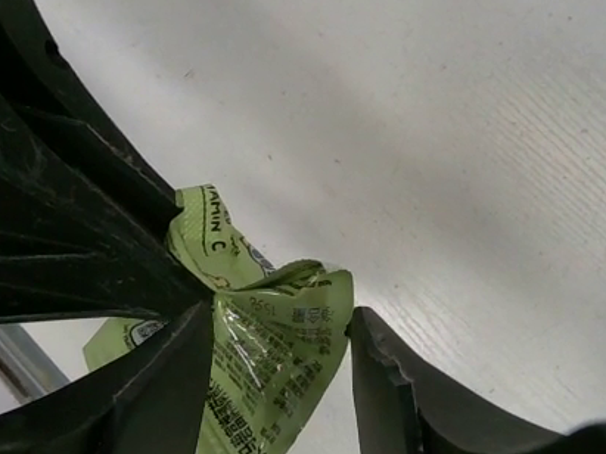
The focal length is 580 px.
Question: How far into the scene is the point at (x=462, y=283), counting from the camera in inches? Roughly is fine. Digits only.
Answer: 11

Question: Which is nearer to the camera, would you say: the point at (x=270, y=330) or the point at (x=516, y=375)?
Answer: point at (x=270, y=330)

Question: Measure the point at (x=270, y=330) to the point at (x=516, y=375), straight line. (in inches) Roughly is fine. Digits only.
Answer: 7

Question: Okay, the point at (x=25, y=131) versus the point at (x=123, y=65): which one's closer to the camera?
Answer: point at (x=25, y=131)

